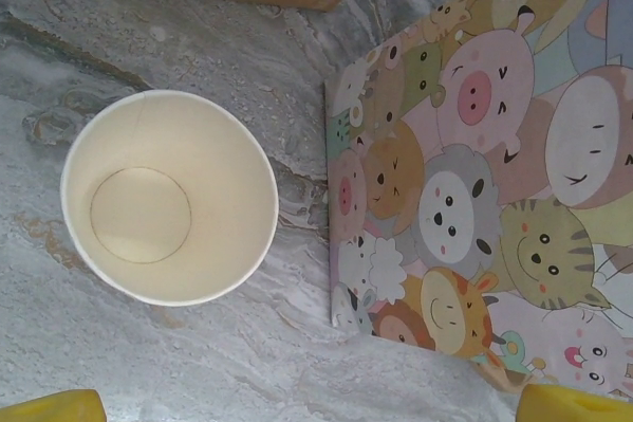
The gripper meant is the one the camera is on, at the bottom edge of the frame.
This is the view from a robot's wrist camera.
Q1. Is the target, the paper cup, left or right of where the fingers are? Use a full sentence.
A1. To reach the paper cup, the hand has to go left.

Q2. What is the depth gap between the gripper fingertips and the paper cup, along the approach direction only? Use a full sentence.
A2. For the fingertips to be even with the paper cup, the arm must advance 19.0 centimetres.

